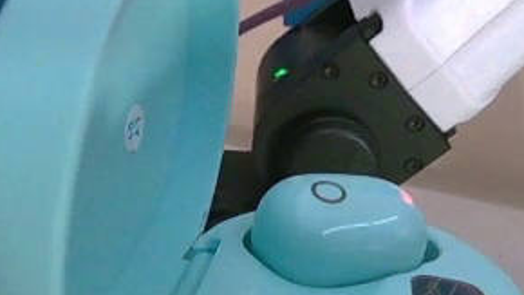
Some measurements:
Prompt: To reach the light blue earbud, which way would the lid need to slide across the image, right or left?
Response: right

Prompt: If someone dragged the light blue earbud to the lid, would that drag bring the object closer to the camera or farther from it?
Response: closer

